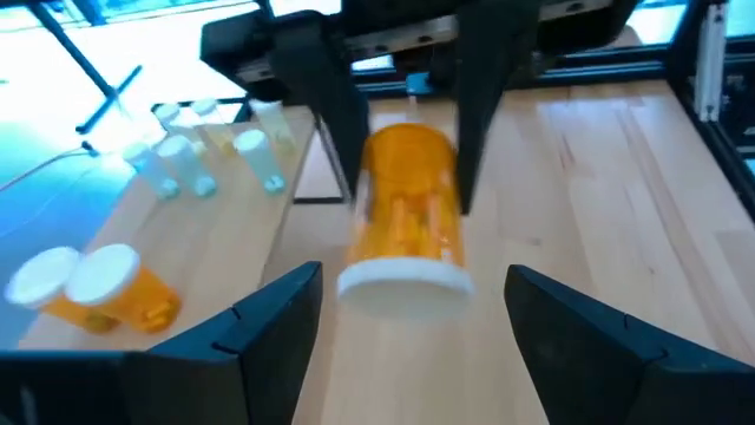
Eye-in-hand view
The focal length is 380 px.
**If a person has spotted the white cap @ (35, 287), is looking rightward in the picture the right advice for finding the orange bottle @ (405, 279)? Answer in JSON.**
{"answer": "yes"}

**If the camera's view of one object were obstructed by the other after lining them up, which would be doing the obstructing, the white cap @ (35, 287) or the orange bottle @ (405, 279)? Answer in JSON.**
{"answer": "the orange bottle"}

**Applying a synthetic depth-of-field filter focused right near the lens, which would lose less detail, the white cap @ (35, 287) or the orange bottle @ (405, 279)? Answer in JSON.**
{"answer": "the orange bottle"}

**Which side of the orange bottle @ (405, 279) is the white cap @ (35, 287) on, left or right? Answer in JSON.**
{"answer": "left"}

